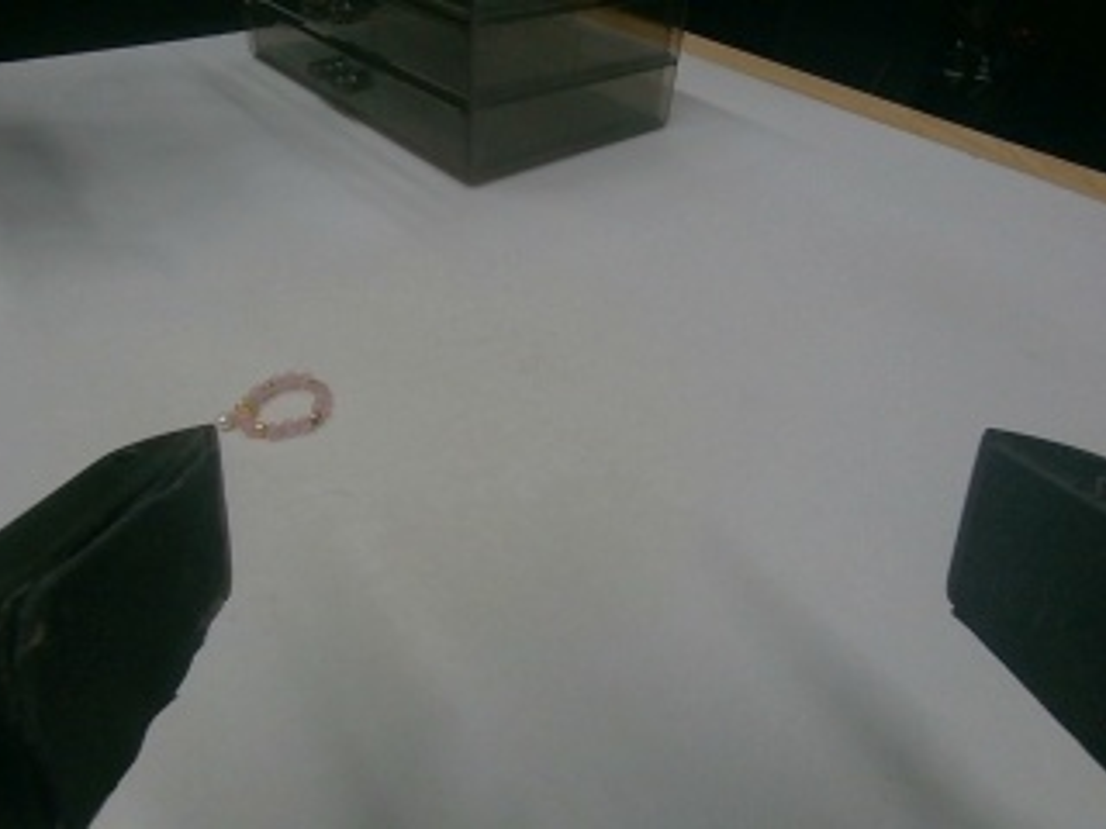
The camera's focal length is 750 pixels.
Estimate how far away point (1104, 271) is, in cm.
29.8
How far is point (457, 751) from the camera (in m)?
0.152
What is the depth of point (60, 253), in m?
0.291
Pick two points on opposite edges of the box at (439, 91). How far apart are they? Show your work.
Real size ≈ 19.4 cm
Opposite edges: (312, 91), (672, 91)
Size in the image = 672 - 312 = 360 px
